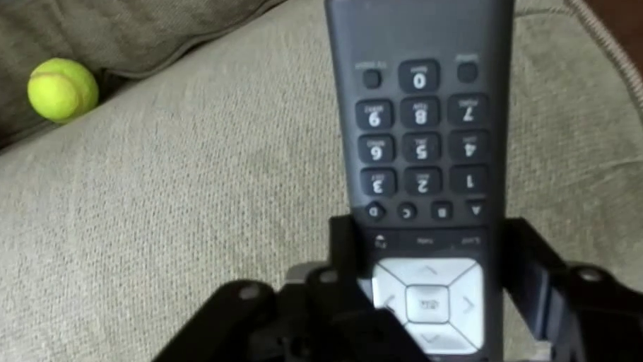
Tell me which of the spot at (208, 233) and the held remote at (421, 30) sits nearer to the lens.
the held remote at (421, 30)

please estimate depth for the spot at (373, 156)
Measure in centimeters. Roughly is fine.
14 cm

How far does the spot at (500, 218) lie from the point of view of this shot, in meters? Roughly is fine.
0.15 m

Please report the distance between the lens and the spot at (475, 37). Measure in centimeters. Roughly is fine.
13 cm

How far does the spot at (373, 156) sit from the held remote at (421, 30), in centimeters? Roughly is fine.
4 cm

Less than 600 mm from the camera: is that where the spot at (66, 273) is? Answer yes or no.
yes

